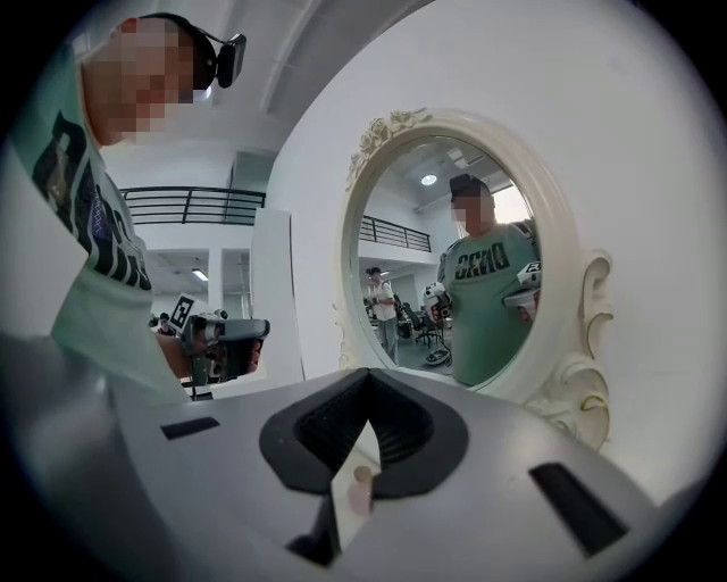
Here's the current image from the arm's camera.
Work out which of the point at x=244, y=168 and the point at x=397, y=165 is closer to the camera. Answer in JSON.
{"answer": "point at x=397, y=165"}
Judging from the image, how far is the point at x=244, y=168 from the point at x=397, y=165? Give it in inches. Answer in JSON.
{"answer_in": 196.0}
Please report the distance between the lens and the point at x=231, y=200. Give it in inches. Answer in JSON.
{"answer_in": 113.2}
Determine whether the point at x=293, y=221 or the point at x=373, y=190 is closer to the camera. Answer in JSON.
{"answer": "point at x=373, y=190"}
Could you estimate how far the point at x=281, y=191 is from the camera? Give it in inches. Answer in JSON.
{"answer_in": 62.0}
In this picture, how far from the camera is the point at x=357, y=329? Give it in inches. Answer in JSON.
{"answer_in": 19.2}
